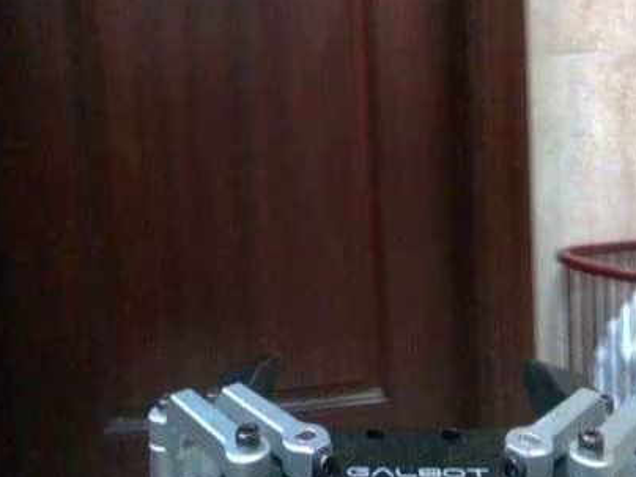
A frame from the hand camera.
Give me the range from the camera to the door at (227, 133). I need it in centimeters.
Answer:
78.2 centimeters.
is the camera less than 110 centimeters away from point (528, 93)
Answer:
Yes.
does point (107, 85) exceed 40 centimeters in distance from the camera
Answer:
Yes.
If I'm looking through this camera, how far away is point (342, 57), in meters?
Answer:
0.768 meters.
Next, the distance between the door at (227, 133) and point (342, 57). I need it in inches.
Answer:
7.6 inches.
